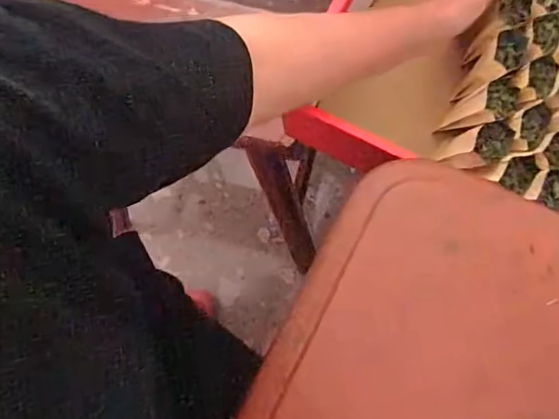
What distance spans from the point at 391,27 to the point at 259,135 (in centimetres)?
21.1

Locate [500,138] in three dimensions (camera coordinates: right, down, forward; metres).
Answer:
(0.209, -0.067, 0.452)

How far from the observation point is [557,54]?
45.7 cm

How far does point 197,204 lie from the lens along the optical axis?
3.627 ft

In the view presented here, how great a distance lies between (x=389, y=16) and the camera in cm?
44.1

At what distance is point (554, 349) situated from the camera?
34.4cm

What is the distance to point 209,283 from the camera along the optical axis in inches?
42.22

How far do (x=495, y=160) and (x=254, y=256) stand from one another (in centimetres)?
68.9

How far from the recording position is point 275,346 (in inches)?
14.77

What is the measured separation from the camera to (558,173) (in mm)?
442

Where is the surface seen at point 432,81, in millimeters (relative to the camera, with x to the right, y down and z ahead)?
(241, -201, 757)

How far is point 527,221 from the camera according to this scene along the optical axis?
1.193 feet

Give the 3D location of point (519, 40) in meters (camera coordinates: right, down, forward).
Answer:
(0.239, -0.168, 0.469)

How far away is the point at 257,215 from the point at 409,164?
2.360 ft

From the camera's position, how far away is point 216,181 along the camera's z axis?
1.102 meters
